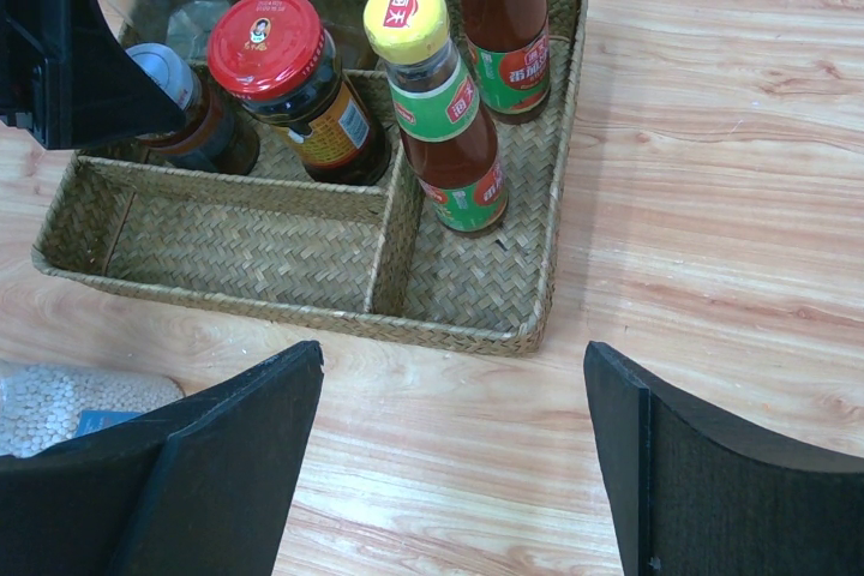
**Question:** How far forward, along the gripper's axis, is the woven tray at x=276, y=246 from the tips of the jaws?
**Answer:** It's 196 millimetres.

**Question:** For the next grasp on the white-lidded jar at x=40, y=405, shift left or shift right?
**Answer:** Left for the white-lidded jar at x=40, y=405.

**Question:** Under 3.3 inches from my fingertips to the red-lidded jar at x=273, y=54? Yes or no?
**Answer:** No.

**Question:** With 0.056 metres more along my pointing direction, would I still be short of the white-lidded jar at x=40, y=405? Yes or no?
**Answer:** No.

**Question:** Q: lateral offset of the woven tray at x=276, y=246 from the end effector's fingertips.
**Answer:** Close to 145 millimetres left.

